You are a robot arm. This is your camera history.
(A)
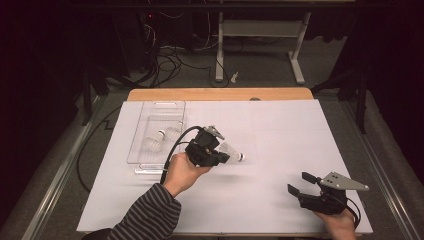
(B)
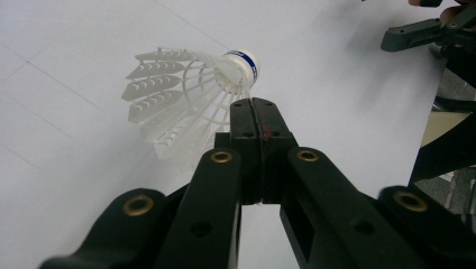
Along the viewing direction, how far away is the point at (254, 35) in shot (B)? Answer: 25.5 cm
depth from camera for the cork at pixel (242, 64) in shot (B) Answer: 14.7 cm
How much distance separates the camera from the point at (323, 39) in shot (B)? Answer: 27.3 cm
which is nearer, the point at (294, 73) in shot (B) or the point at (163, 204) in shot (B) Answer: The point at (163, 204) in shot (B)
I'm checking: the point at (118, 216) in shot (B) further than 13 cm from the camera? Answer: No
